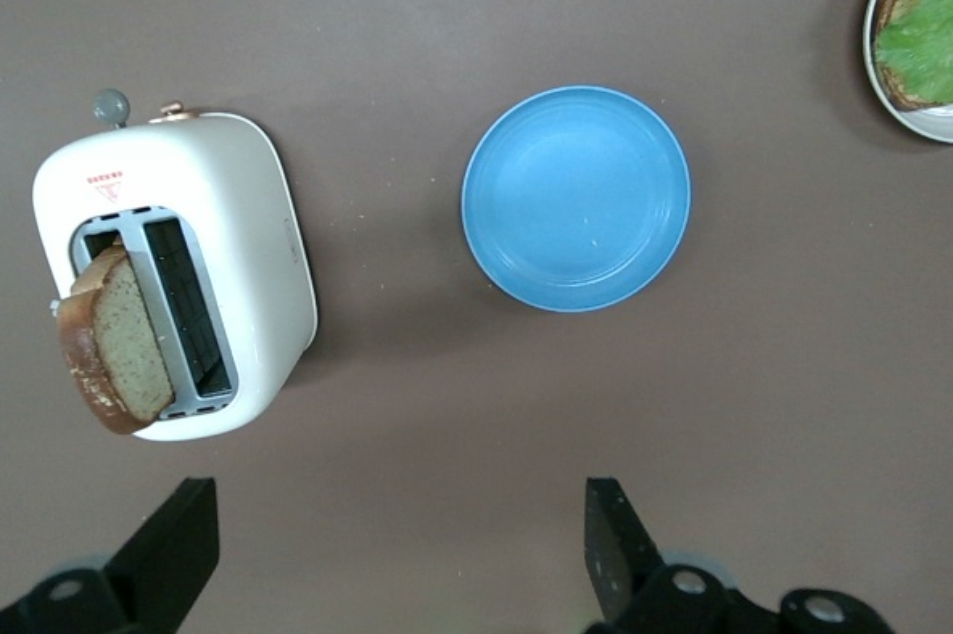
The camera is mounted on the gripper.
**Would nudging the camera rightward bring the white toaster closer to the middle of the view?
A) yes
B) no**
B

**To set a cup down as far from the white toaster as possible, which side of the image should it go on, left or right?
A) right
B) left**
A

